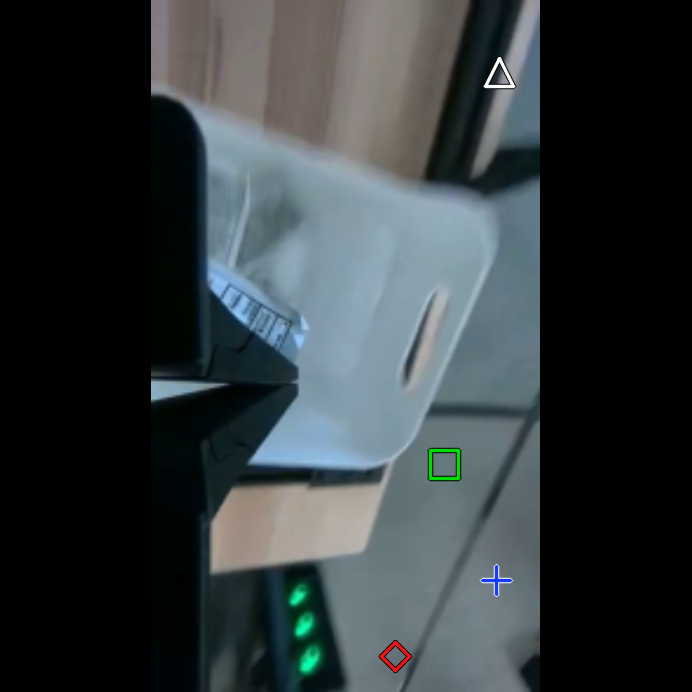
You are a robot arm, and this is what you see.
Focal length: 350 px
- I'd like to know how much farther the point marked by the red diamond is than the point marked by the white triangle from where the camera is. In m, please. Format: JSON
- {"estimate_m": 1.99}
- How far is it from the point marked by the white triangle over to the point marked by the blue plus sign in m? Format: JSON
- {"estimate_m": 2.61}
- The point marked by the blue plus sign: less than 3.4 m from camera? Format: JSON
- {"estimate": true}
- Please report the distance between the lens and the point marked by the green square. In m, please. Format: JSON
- {"estimate_m": 1.52}
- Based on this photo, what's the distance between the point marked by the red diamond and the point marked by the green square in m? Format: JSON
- {"estimate_m": 1.57}
